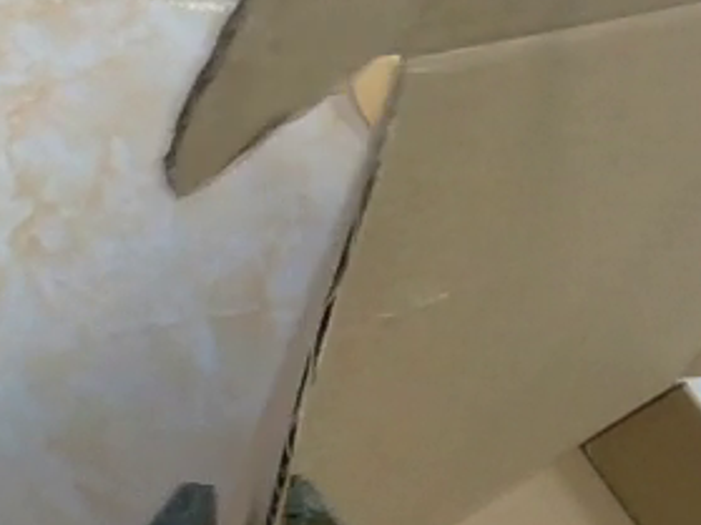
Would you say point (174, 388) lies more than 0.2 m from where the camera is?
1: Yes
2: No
1
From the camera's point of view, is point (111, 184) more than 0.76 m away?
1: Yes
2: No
2
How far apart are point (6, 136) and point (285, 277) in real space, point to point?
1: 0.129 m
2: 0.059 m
1
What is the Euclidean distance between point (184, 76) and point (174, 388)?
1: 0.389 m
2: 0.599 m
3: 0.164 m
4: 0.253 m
3
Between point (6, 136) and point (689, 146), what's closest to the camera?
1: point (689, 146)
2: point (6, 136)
1
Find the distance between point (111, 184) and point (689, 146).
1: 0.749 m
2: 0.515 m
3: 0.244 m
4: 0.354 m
3
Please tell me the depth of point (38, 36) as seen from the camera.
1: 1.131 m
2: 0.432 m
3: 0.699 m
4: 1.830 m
2
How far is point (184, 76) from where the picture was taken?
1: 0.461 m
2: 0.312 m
1
